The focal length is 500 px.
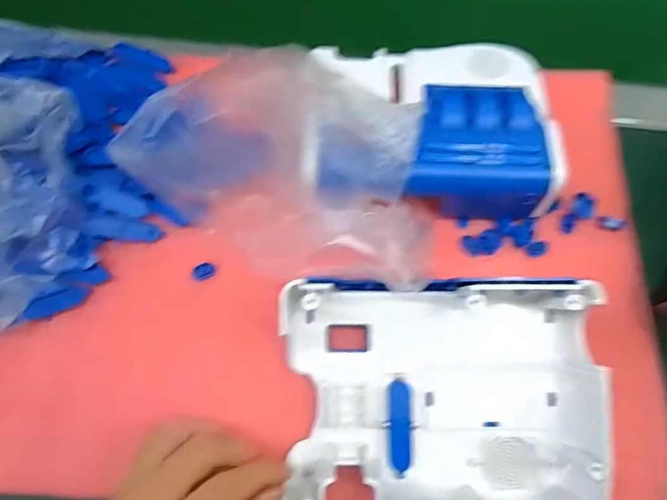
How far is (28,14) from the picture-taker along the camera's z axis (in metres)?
0.987

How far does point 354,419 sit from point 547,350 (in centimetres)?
13.2

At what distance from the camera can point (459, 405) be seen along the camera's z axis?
0.314 metres

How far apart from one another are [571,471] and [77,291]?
1.111ft

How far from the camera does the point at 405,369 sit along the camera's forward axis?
320mm

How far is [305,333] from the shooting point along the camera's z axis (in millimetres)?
329

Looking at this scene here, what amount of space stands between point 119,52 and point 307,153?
0.220 metres

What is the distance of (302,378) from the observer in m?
0.326

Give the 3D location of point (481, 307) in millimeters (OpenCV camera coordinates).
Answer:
(98, 38, 328)

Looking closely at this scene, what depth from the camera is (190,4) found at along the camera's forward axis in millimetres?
1096

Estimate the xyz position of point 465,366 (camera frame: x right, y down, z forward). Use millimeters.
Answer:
(85, 75, 322)

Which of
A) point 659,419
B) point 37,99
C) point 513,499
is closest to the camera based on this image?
point 513,499

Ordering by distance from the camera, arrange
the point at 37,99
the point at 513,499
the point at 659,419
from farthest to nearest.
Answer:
the point at 37,99 > the point at 659,419 > the point at 513,499

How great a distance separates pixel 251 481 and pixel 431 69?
310 mm

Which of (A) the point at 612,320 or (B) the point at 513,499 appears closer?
(B) the point at 513,499

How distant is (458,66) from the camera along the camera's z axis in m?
0.384

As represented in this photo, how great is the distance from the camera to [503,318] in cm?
32.7

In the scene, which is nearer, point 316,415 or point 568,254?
point 316,415

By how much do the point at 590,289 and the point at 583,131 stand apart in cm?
18.2

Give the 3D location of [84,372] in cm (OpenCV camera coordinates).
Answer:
(-17.6, 8.7, 35.2)

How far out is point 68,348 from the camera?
345mm

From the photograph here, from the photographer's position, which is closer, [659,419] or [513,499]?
[513,499]

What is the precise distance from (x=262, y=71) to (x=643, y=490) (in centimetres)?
35.8
